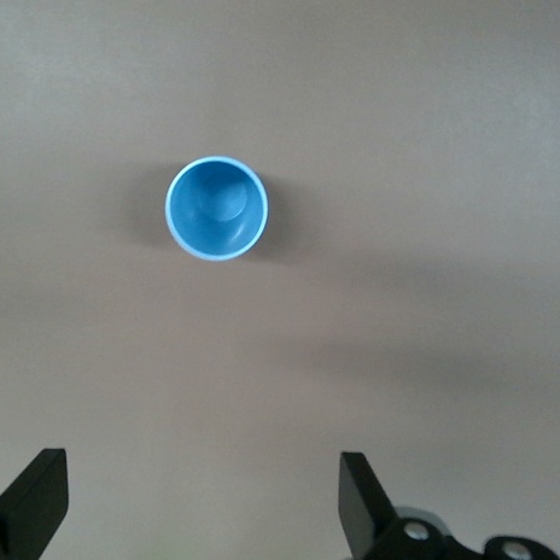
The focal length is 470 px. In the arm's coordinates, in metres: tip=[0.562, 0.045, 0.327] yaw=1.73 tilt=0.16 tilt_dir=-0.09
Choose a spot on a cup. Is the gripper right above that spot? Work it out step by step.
Cup: at (217, 198)
Spot straight below the gripper: (236, 265)
Error right in the image: about -0.017 m
Error up in the image: about 0.067 m
Image right, in the arm's axes = (cos(yaw), sin(yaw)) = (cos(1.73), sin(1.73)) = (-0.159, 0.987)
Image up, in the arm's axes = (-sin(yaw), cos(yaw)) = (-0.987, -0.159)
Move = error right * image right + error up * image up = -0.017 * (-0.159, 0.987) + 0.067 * (-0.987, -0.159) = (-0.063, -0.027) m
Goal = tip + move = (0.562, 0.045) + (-0.063, -0.027) = (0.499, 0.018) m
Distance to move = sqrt((-0.063)^2 + (-0.027)^2) = 0.069 m
Lined up (within 0.02 m)? 0.069 >= 0.02, so no
